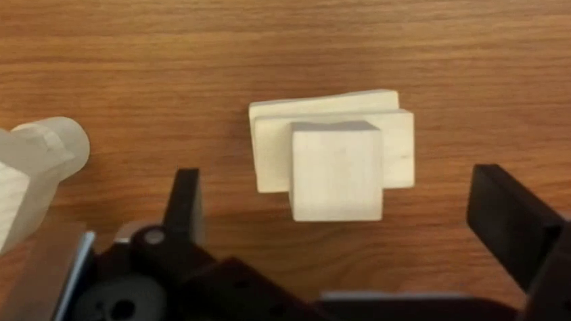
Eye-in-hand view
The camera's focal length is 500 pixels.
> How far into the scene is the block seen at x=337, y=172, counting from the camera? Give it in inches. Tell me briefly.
I'd say 7.4 inches.
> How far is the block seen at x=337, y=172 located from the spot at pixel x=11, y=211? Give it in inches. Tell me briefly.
I get 4.5 inches.
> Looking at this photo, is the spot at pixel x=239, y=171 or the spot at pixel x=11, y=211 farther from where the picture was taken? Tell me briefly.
The spot at pixel x=239, y=171 is more distant.
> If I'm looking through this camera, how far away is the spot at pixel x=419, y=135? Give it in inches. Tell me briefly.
It's roughly 9.7 inches from the lens.
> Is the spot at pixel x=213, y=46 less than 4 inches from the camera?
no
